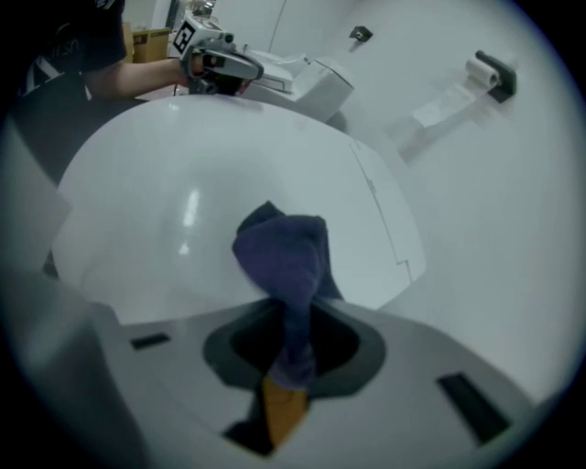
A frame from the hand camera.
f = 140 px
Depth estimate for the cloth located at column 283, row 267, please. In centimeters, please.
10.3 centimeters.
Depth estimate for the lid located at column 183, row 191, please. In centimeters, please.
10.8 centimeters.
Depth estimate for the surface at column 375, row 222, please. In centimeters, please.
22.5 centimeters.
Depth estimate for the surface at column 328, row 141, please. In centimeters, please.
25.9 centimeters.
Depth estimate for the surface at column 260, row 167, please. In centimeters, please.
15.8 centimeters.
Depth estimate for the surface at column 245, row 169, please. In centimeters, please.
14.7 centimeters.
